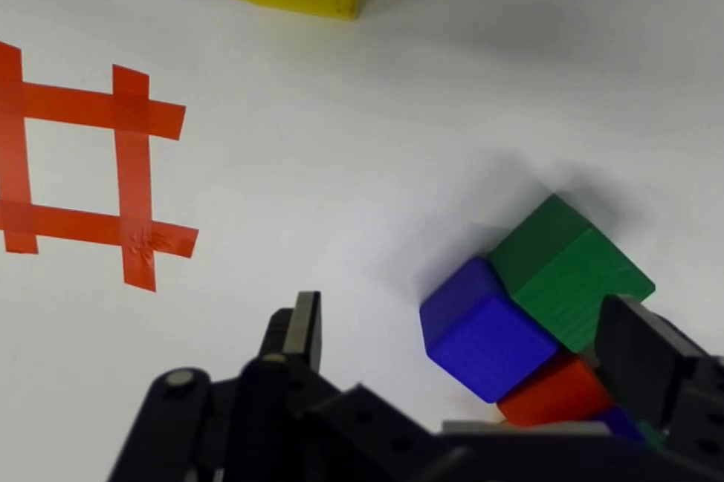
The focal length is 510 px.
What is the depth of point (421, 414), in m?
0.331
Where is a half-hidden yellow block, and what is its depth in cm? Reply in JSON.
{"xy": [327, 4], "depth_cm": 19.8}
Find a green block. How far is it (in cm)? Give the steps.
Position in the image: (562, 267)
Opposite edges: (530, 315), (605, 237)
Apparent size = √((605 − 530)² + (315 − 237)²) = 108 px
True size ≈ 4.9 cm
Distance from the camera = focal length × true size / apparent size = 510 × 4.9 / 108 = 23.1 cm
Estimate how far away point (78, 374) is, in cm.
32.6
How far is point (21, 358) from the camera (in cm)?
32.2
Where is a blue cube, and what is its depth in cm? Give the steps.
Position in the image: (489, 345)
Opposite edges: (439, 287), (520, 381)
Apparent size = √((520 − 439)² + (381 − 287)²) = 124 px
True size ≈ 6.5 cm
Distance from the camera = focal length × true size / apparent size = 510 × 6.5 / 124 = 26.7 cm
